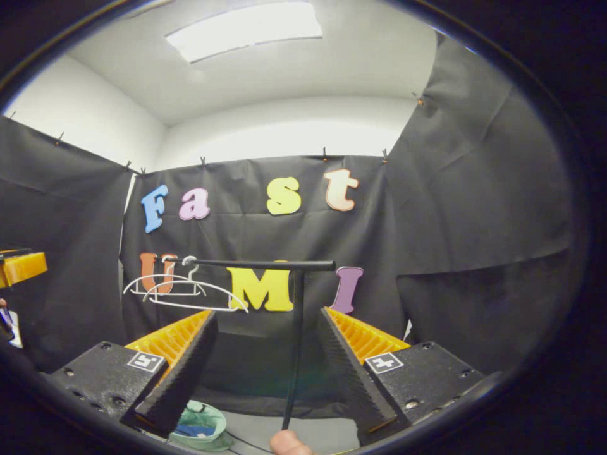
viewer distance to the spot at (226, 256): 38 inches
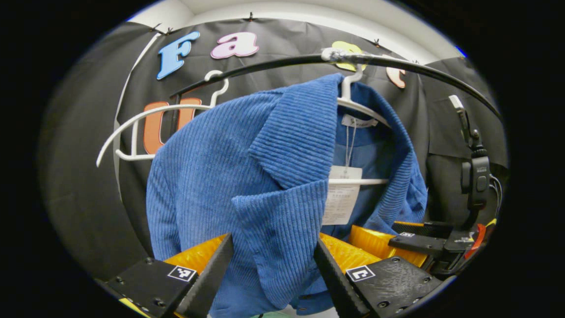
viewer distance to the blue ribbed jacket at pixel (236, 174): 5 inches
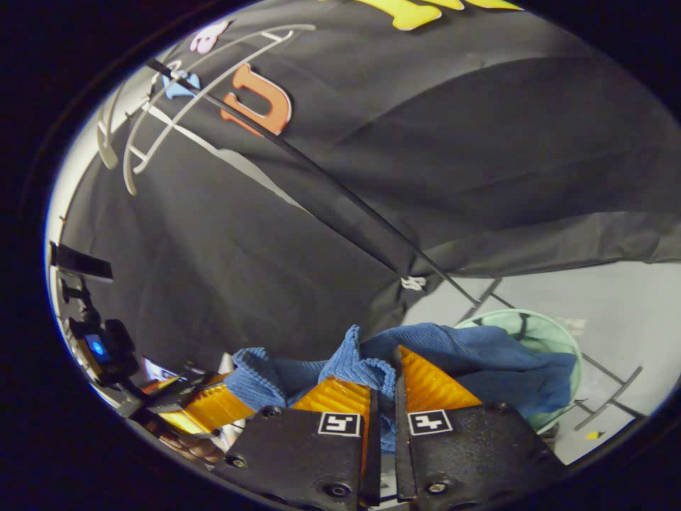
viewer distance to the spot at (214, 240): 36 inches
